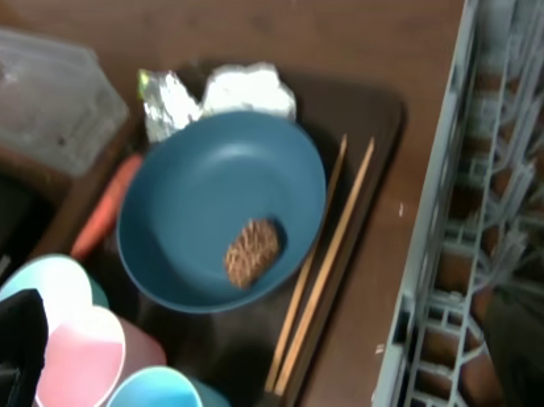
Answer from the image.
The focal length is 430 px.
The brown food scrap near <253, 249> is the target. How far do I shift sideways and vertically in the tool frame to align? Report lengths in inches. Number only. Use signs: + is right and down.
-0.6, 6.0
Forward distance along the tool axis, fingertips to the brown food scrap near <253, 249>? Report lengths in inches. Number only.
9.6
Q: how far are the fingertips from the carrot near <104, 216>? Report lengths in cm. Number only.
40.3
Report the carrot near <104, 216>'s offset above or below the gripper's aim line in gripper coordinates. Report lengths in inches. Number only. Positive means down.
6.5
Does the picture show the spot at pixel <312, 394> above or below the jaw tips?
below
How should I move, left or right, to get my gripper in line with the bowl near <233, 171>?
left
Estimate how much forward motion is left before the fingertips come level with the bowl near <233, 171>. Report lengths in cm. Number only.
34.0
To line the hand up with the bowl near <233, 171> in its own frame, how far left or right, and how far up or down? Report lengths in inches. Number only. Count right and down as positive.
-1.6, 4.8
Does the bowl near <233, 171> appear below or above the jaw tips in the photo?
above
